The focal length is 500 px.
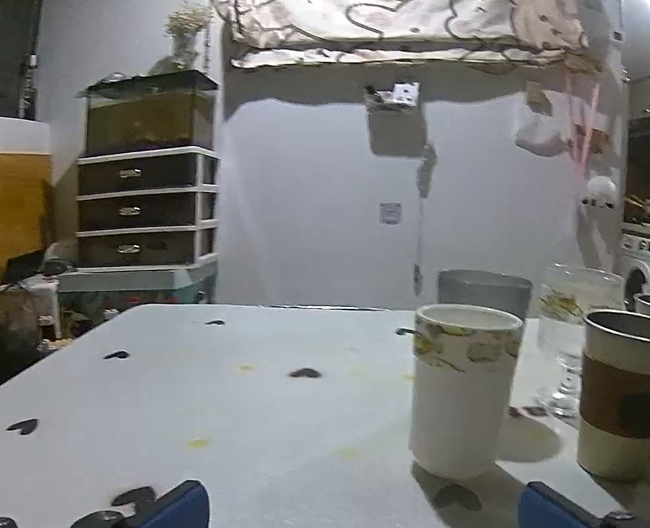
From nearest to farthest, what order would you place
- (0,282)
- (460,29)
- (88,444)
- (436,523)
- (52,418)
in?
(436,523) < (88,444) < (52,418) < (0,282) < (460,29)

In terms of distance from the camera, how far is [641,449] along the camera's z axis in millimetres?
262

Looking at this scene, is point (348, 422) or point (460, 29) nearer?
point (348, 422)

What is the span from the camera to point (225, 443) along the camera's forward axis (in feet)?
1.090

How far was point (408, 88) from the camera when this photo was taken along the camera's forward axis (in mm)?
1248

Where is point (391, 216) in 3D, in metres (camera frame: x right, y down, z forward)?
(0.175, -0.129, 1.331)

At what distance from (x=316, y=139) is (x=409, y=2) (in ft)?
1.529

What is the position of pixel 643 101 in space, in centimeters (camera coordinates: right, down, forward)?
(211.6, -125.2, 279.7)

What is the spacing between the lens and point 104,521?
0.086m

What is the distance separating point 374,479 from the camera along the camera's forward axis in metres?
0.289

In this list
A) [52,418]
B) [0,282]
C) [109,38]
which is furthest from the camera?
[109,38]

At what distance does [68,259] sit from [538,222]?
127.6cm

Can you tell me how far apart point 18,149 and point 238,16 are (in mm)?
708

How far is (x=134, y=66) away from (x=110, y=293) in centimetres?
69.3

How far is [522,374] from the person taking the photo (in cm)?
48.0

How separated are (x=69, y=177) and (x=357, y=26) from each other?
930mm

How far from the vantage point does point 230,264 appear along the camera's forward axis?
137.3 cm

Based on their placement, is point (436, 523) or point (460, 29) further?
point (460, 29)

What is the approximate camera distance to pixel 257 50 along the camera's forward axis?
4.123 feet

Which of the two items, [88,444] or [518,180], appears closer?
[88,444]

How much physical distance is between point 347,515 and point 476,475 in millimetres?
95

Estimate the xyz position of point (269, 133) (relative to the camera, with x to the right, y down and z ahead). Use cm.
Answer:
(-15.2, -35.9, 132.5)

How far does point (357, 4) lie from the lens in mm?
1224
